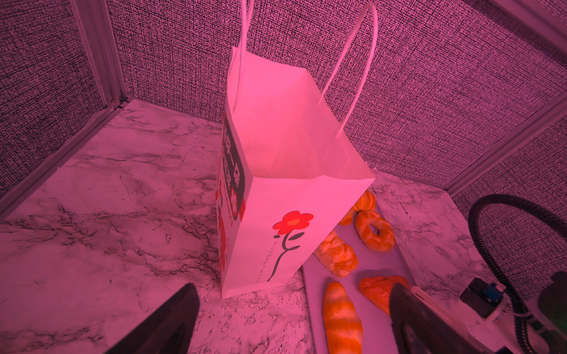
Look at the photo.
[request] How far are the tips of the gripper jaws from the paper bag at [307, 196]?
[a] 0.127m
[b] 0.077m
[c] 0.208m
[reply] [b] 0.077m
